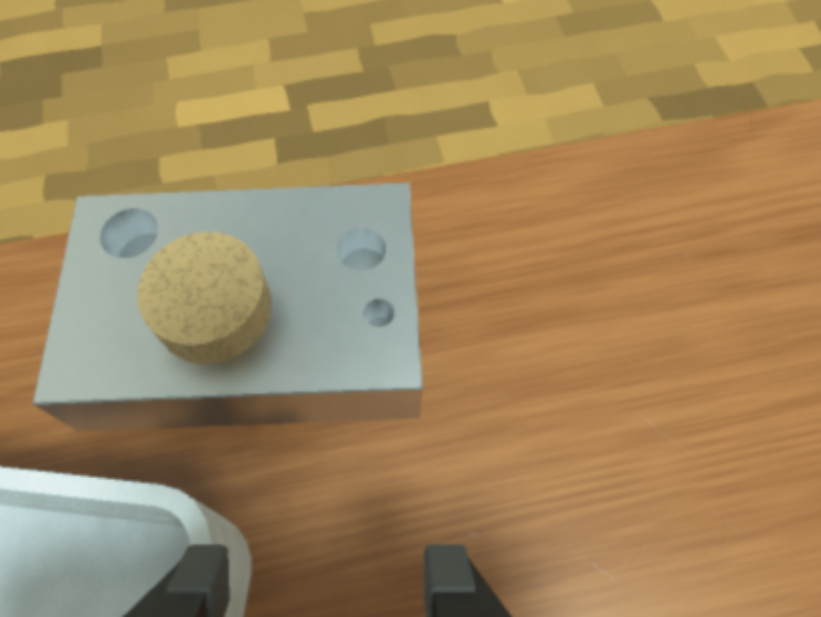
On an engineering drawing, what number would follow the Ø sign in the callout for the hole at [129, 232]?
1.9 cm
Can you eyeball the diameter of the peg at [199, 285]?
3.5 cm
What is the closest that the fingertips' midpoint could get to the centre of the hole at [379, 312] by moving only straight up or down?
7.4 cm
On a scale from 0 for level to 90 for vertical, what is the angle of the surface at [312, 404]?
90 deg
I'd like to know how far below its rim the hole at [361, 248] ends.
1.4 cm
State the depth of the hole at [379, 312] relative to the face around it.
1.4 cm
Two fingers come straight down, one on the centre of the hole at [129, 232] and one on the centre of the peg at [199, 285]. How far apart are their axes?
4.1 cm
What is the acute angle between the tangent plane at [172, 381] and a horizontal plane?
0 deg
